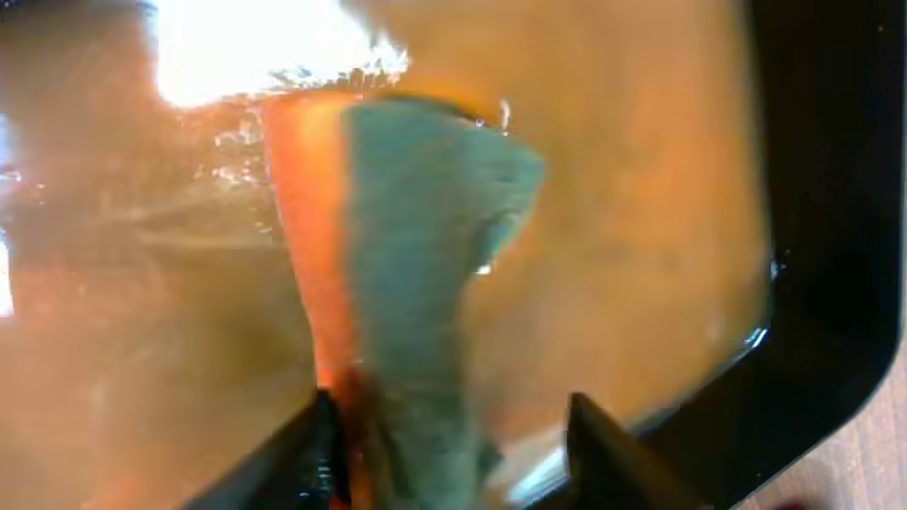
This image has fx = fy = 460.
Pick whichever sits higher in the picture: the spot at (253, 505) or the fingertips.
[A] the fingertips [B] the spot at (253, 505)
A

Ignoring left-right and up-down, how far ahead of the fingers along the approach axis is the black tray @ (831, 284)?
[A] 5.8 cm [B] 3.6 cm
A

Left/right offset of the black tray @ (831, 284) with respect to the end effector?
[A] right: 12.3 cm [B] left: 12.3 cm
A

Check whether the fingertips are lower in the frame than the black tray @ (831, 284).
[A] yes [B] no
A

